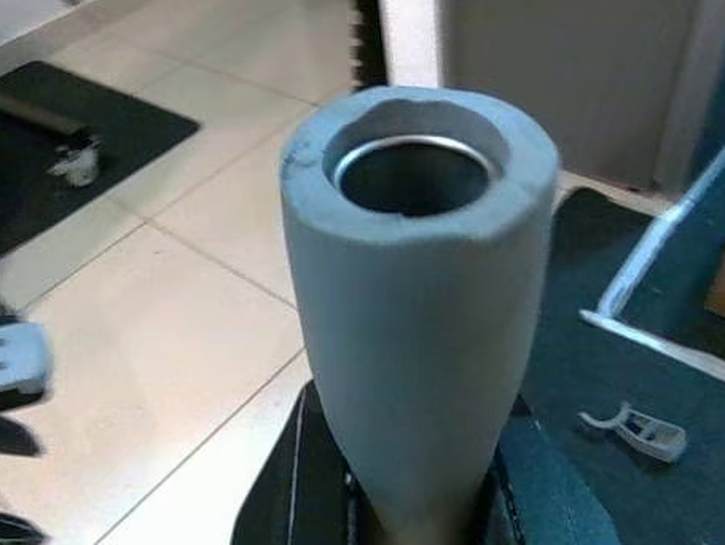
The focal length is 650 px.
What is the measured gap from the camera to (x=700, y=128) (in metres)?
1.133

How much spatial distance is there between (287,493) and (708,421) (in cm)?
100.7

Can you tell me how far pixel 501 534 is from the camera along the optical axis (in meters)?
0.072

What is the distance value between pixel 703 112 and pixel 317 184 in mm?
1225

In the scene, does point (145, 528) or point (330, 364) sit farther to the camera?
point (145, 528)

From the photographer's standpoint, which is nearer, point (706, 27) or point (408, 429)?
point (408, 429)

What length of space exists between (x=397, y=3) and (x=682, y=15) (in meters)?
0.559

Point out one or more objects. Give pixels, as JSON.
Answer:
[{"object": "grip", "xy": [411, 303]}]

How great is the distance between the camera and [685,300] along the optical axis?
3.544 ft

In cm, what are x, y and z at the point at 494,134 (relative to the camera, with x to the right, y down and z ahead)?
(1.3, -1.4, 6.6)

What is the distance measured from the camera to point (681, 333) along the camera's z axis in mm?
1033

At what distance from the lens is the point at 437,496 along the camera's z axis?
0.070m

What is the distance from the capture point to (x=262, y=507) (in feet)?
0.235

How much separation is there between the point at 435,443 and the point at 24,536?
423 mm

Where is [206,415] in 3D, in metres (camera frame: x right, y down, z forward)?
(-0.262, 0.238, 1.069)

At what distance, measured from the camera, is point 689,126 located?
114.4 centimetres

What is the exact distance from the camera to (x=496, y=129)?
0.066 metres
